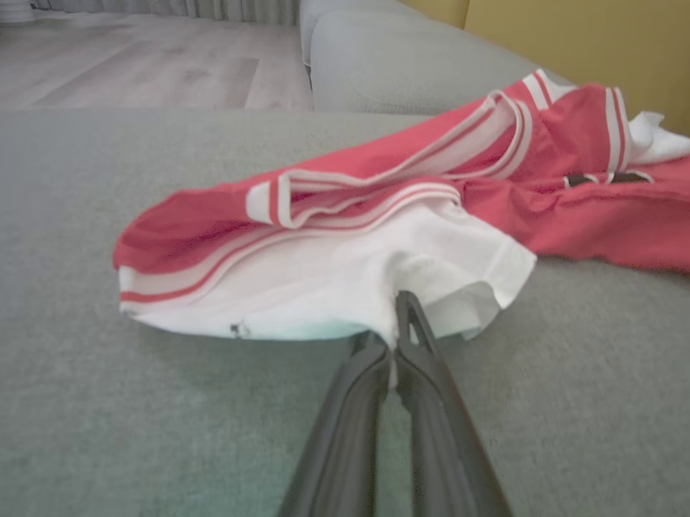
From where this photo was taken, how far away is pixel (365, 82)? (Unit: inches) 23.8in
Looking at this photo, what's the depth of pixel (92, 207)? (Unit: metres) 0.198m
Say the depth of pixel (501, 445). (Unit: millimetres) 109mm
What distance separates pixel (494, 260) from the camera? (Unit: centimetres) 13.8cm
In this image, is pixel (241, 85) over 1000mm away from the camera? Yes
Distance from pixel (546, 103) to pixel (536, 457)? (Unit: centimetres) 23.1cm
